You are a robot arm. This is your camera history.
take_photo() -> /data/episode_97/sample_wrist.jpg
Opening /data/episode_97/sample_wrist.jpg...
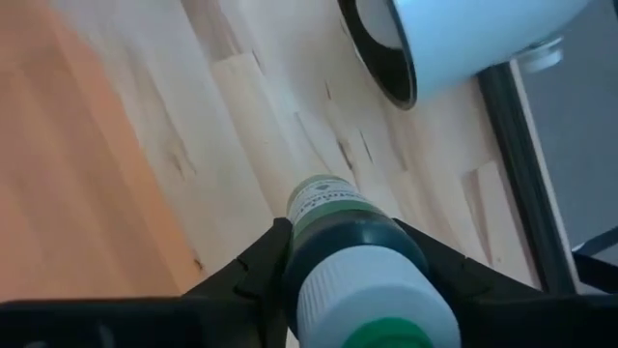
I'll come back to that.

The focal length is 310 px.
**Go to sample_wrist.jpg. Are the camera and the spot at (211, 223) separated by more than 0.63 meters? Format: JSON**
{"value": false}

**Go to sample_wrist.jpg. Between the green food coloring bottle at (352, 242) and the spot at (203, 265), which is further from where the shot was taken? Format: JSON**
{"value": "spot at (203, 265)"}

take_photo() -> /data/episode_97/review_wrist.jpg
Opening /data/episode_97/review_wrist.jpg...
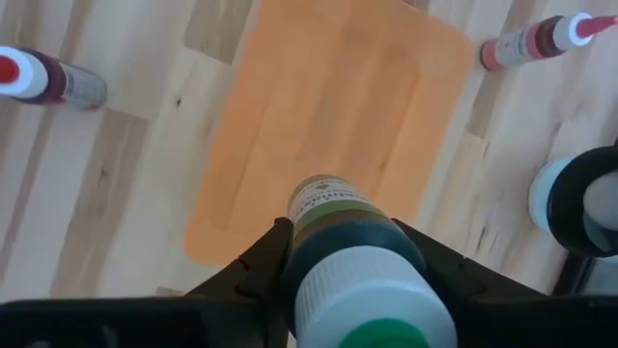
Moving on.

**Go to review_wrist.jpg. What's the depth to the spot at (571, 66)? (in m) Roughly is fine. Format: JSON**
{"value_m": 0.38}

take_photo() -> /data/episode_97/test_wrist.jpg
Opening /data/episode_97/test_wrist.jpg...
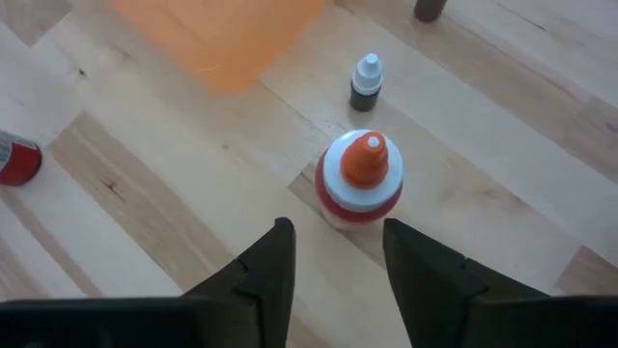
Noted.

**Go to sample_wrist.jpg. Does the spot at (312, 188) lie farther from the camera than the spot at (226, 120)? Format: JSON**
{"value": false}

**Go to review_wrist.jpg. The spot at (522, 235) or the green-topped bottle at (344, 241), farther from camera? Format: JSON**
{"value": "spot at (522, 235)"}

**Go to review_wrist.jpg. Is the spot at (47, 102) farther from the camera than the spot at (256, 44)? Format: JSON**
{"value": false}

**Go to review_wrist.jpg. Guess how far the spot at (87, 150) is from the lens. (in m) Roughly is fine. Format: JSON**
{"value_m": 0.28}

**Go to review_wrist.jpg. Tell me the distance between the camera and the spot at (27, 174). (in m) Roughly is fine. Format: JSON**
{"value_m": 0.27}

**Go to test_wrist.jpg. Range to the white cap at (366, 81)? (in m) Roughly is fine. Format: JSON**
{"value_m": 0.18}

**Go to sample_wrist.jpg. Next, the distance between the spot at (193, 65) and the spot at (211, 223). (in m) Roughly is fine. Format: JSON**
{"value_m": 0.13}

